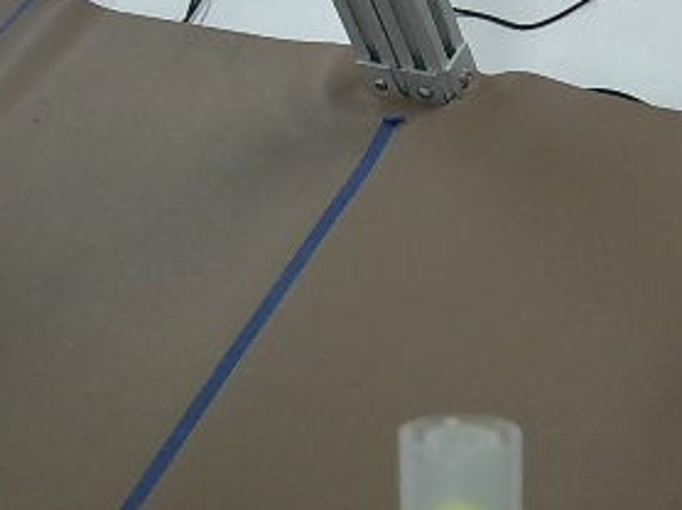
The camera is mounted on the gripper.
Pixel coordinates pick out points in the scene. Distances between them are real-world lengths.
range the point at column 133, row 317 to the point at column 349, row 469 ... 7.0 inches
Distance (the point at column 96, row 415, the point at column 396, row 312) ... 6.7 inches
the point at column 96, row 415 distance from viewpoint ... 24.4 inches
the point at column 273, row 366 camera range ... 23.5 inches
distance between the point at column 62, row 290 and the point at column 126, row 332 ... 2.6 inches
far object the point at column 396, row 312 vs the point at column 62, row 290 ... the point at column 62, row 290
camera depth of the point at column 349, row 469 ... 21.4 inches
